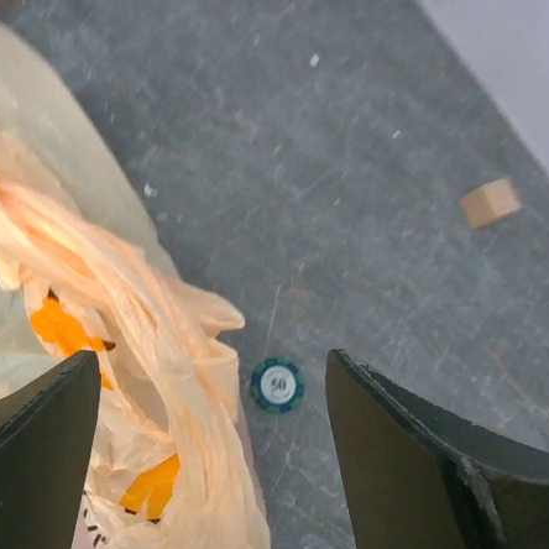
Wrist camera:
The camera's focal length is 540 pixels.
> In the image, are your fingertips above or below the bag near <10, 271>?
Below
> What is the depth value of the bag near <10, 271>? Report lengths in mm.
227 mm
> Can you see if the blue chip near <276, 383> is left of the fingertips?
No
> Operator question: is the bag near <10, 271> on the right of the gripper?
No
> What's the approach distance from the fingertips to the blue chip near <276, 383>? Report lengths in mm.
115 mm
